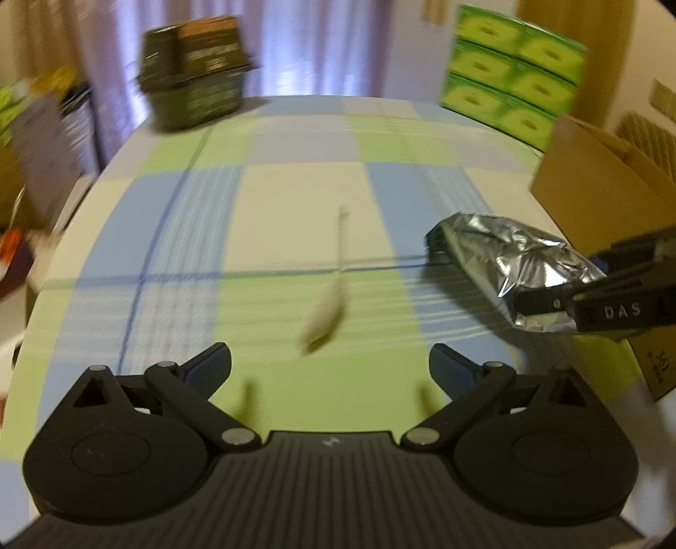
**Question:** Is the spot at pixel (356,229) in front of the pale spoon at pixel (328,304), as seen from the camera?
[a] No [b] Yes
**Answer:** a

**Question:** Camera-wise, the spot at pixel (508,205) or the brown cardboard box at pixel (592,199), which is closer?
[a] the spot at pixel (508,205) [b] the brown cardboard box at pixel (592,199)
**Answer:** b

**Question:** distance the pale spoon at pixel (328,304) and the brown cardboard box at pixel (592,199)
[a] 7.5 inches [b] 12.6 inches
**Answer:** b

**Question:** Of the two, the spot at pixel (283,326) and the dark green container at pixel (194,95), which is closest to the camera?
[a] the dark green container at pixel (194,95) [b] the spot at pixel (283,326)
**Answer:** b

